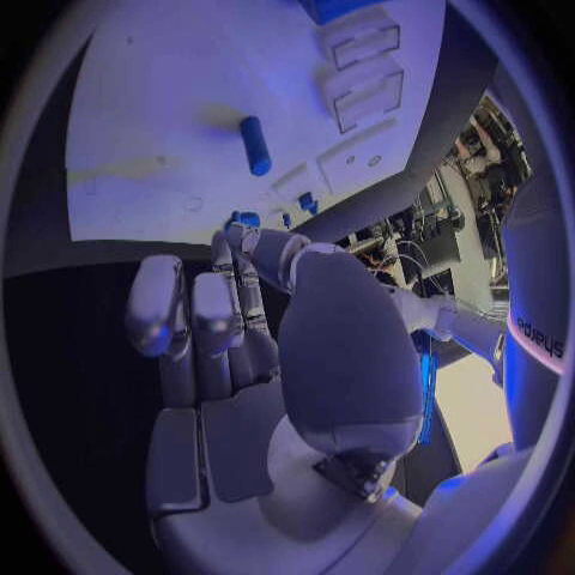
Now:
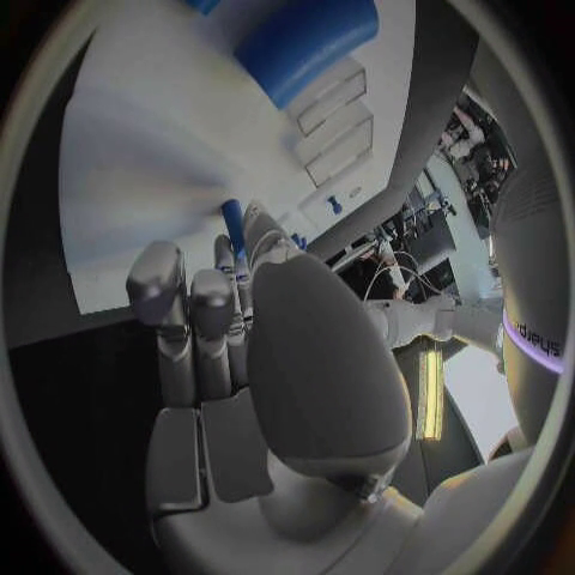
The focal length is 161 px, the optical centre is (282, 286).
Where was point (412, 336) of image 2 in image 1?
[415, 328]
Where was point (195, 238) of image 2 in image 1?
[207, 162]
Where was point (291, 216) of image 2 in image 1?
[308, 168]
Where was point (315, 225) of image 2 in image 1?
[330, 189]
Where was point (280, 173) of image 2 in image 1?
[307, 109]
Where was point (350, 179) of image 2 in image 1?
[372, 143]
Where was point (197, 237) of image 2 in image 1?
[209, 160]
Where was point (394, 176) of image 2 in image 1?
[413, 160]
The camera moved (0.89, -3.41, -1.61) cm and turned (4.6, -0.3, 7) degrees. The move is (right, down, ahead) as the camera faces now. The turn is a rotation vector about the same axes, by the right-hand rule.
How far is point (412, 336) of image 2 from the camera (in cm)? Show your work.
Same point in image 1: (415, 328)
Lens distortion: too large to triangulate
Estimated depth: about 32.7 cm
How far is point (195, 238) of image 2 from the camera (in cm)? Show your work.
Same point in image 1: (207, 162)
Lens distortion: too large to triangulate
Estimated depth: about 14.4 cm
